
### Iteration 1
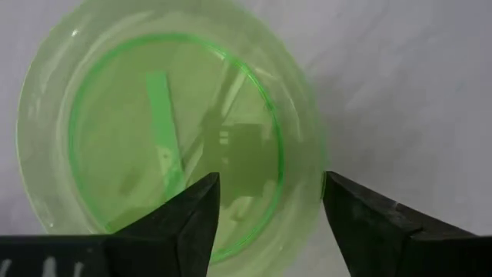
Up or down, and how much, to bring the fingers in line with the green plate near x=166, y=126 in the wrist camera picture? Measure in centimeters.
up by 2.3

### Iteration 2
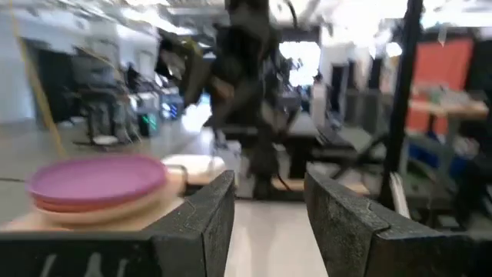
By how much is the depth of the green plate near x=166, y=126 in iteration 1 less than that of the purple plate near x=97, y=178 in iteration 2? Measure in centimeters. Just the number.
32.0
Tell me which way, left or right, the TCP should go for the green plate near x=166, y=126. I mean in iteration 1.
left
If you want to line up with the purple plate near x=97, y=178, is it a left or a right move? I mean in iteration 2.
left
